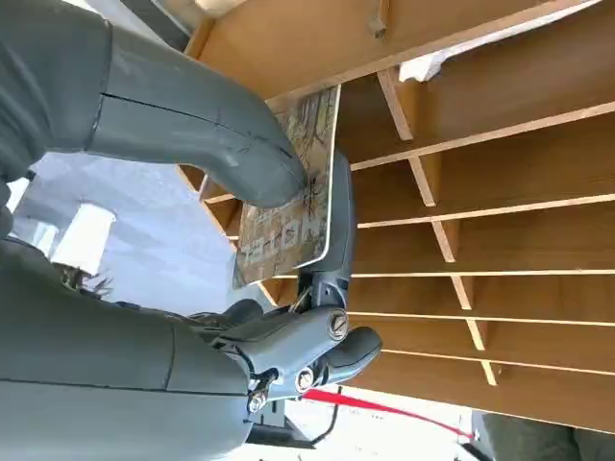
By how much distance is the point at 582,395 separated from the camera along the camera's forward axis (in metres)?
0.198

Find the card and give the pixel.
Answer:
[282,234]

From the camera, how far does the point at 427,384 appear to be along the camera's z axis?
0.242 meters

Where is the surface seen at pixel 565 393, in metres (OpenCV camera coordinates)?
(0.125, 0.079, 0.202)

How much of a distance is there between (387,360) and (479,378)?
0.055 metres

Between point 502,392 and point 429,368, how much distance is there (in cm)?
4.1

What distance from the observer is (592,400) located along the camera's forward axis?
19.5cm

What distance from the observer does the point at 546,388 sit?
0.681ft

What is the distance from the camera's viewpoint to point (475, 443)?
9.724 feet

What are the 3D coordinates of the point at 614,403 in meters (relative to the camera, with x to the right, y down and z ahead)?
(0.139, 0.079, 0.190)

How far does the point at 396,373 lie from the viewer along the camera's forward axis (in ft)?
0.835

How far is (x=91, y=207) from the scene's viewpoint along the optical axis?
269.4 cm

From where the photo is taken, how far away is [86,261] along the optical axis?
8.518ft
